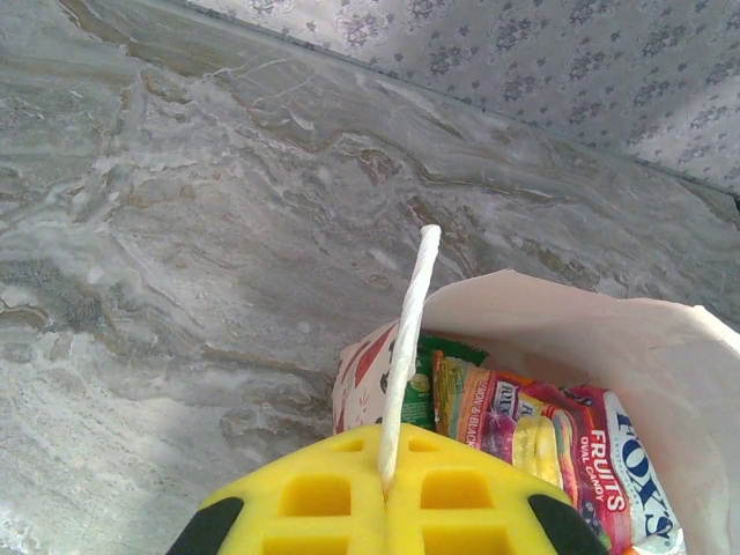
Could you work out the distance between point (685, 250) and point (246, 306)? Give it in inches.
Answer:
26 in
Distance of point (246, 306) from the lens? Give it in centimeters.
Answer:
40 cm
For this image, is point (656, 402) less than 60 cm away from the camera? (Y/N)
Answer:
Y
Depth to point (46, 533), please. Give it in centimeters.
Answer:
30 cm
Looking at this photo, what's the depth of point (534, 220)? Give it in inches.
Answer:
23 in
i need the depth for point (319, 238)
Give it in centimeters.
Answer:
46 cm
